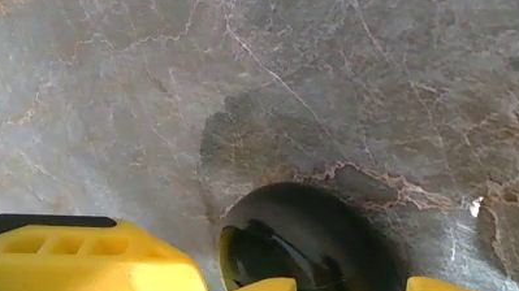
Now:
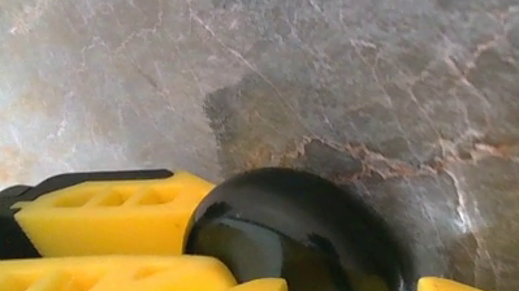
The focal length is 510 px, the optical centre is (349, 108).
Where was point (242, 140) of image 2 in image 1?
[261, 156]
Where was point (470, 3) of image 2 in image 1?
out of view
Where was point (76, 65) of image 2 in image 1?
[63, 57]
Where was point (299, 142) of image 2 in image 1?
[330, 166]
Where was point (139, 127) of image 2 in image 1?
[134, 129]
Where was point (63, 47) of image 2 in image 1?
[49, 37]
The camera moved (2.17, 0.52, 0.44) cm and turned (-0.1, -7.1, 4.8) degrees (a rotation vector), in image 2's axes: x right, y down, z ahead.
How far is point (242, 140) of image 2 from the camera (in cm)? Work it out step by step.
Same point in image 1: (261, 156)
Lens distortion: small
Corrected for the turn = (261, 156) rotated by (0.1, 7.1, -4.8) degrees = (329, 159)
Parallax in x = 329 - 242 = 87 px
Pixels from centre = 329 - 349 = -20 px
Depth = (focal length * move right - pixels from centre * move ahead) / parallax = (510 * 2.17 - (-20) * 0.44) / 87 = (1106.7 - (-8.8)) / 87 = 1115.5 / 87 = 12.8 cm
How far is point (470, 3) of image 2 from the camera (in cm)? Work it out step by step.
Same point in image 1: out of view, so can't triangulate
Depth by eye ≈ 6.8 cm
